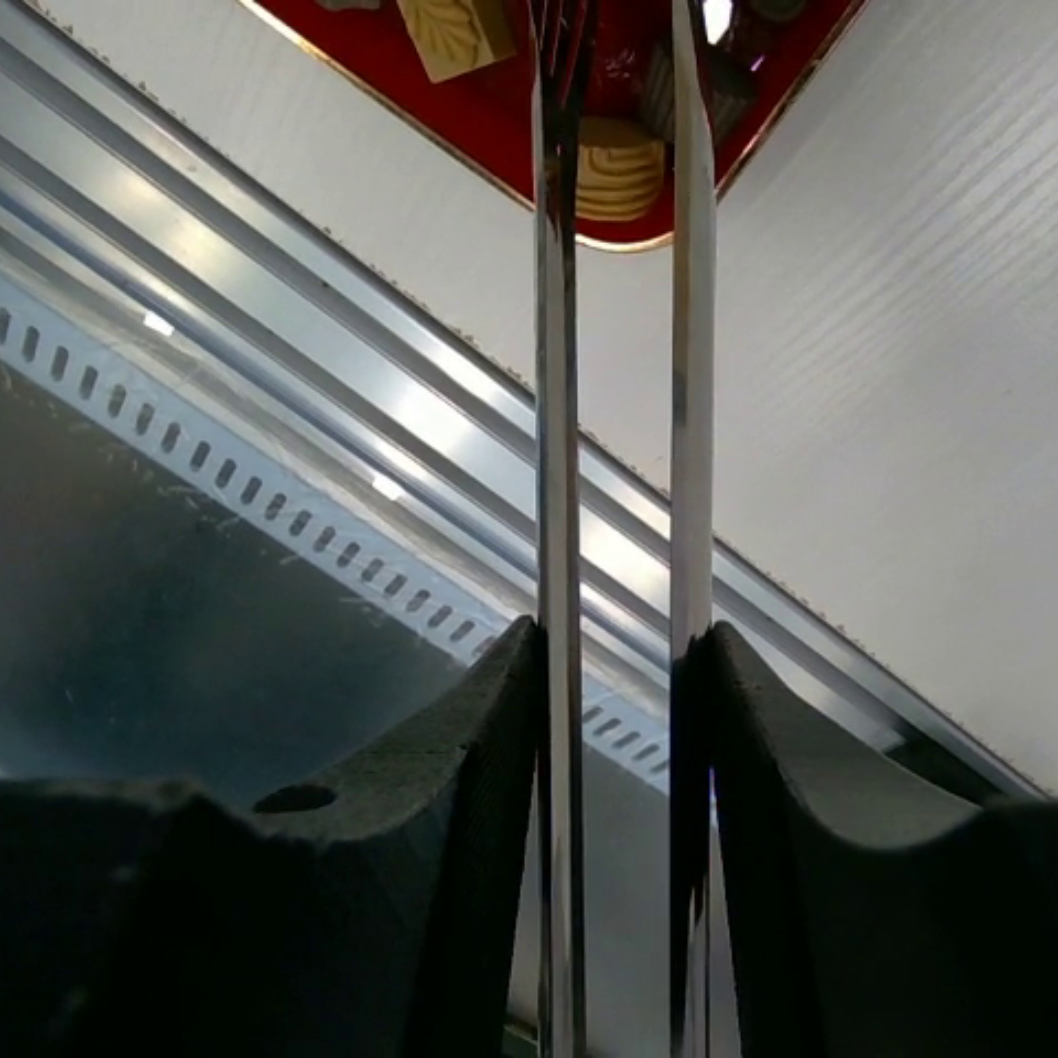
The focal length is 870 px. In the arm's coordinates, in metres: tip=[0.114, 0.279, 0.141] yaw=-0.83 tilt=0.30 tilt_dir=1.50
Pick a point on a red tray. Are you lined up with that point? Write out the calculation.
Red tray: pixel (472, 115)
Going straight down, the gripper lands at: (726, 323)
Offset right in the image ≈ -0.065 m
Offset up in the image ≈ 0.057 m
Image right, in the arm's axes = (cos(yaw), sin(yaw)) = (cos(-0.83), sin(-0.83)) = (0.675, -0.738)
Image up, in the arm's axes = (-sin(yaw), cos(yaw)) = (0.738, 0.675)
Move = offset right × image right + offset up × image up = -0.065 × (0.675, -0.738) + 0.057 × (0.738, 0.675) = (-0.002, 0.086) m
New position = tip + move = (0.114, 0.279) + (-0.002, 0.086) = (0.112, 0.365) m
Distance to move = √((-0.002)² + 0.086²) = 0.086 m
Lined up (within 0.02 m)? 0.086 ≥ 0.02, so no
